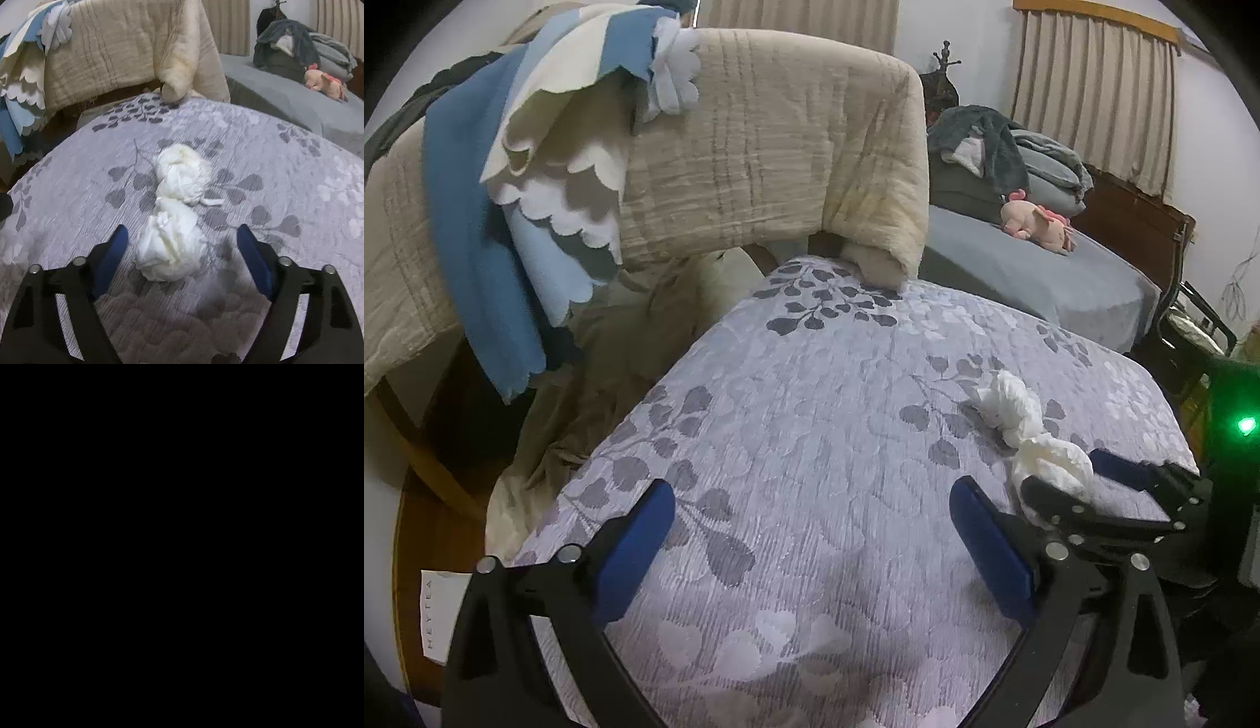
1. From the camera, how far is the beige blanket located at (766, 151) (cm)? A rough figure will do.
roughly 31 centimeters
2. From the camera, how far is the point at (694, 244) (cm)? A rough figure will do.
roughly 34 centimeters
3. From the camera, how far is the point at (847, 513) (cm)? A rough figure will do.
roughly 17 centimeters
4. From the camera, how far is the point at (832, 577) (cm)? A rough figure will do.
roughly 15 centimeters
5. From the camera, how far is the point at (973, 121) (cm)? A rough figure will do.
roughly 98 centimeters
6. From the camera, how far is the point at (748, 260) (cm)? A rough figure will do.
roughly 161 centimeters
